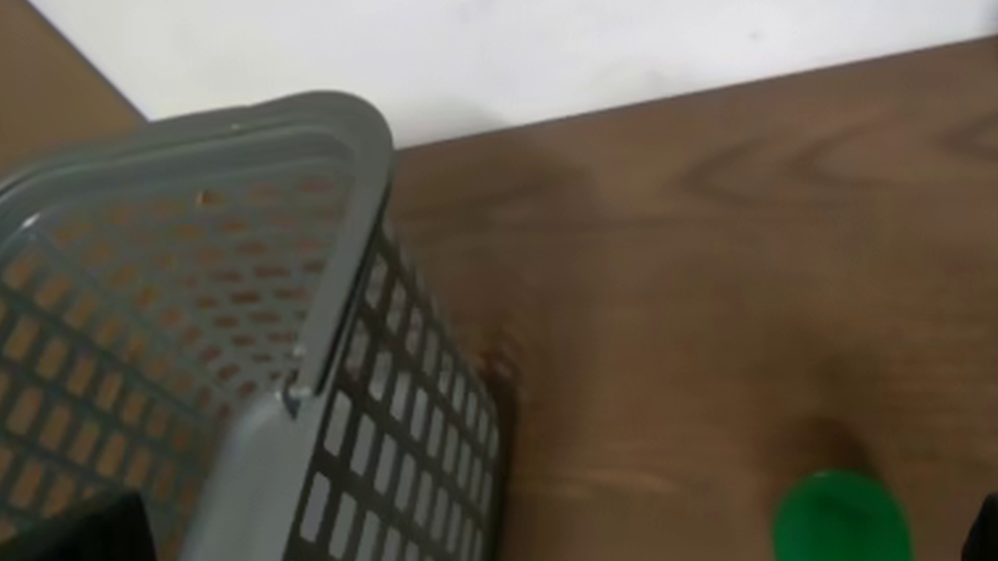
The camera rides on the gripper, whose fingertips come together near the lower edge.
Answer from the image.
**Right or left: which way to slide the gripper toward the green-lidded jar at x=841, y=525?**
right

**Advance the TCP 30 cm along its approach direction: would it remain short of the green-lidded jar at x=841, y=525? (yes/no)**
no

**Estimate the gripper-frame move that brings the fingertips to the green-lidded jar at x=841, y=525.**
14.2 cm to the right / 23.8 cm down / 24.1 cm forward

